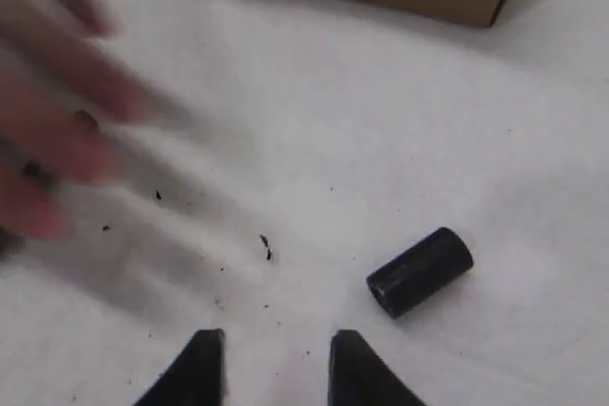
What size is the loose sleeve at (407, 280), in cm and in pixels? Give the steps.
Actual size ≈ 3.5 cm
Opposite edges: (377, 301), (464, 242)
Size in pixels = sqrt((464 - 377)^2 + (301 - 242)^2) = 105 px
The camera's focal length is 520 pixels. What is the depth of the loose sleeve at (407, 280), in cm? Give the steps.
Distance = focal length * actual size / size in pixels = 520 * 3.5 / 105 = 17.3 cm
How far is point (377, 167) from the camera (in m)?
0.195
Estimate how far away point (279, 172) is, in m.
0.199
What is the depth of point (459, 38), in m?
0.202
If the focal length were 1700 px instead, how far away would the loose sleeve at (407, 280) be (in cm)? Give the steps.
Distance = focal length * actual size / size in pixels = 1700 * 3.5 / 105 = 56.7 cm
